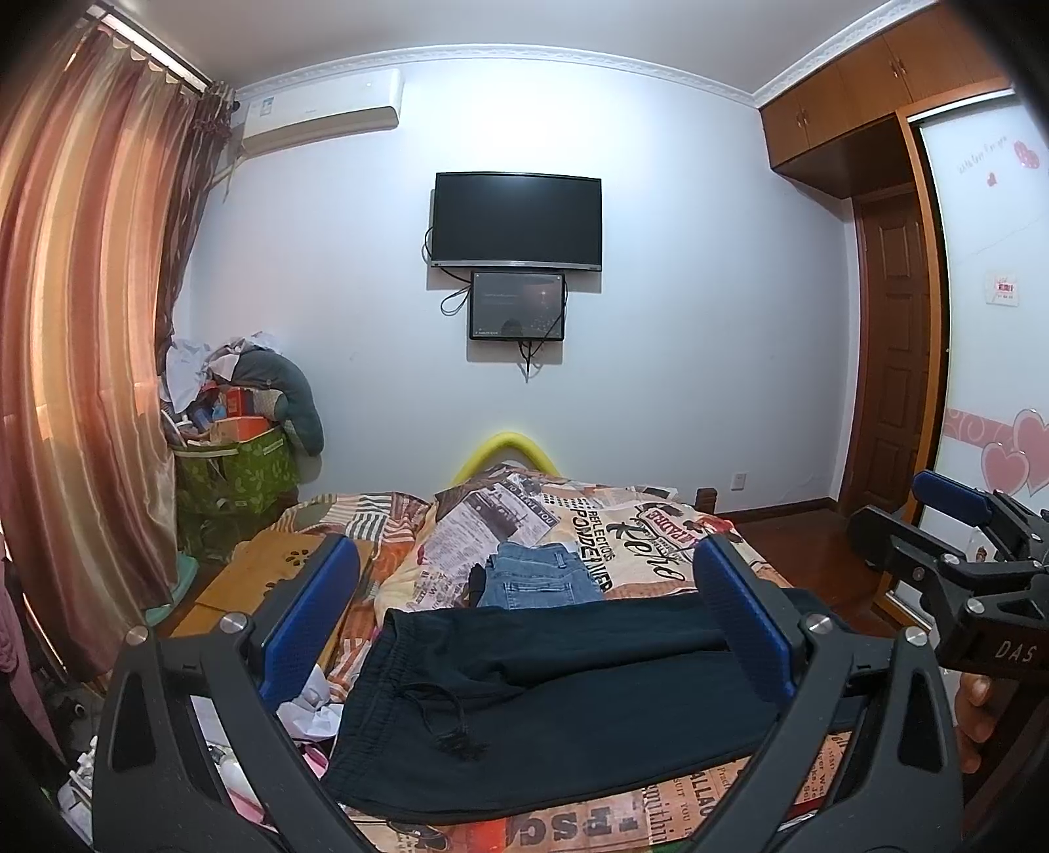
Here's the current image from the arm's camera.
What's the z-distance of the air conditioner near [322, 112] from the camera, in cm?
About 114.9 centimetres.
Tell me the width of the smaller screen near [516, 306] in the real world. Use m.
Something like 0.384 metres.
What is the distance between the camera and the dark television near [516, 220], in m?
That's 1.448 metres.
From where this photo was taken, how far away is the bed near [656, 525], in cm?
It's 84.8 centimetres away.
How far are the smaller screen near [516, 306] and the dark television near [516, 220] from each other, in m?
~0.350 metres
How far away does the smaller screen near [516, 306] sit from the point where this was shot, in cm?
153.8 centimetres or so.
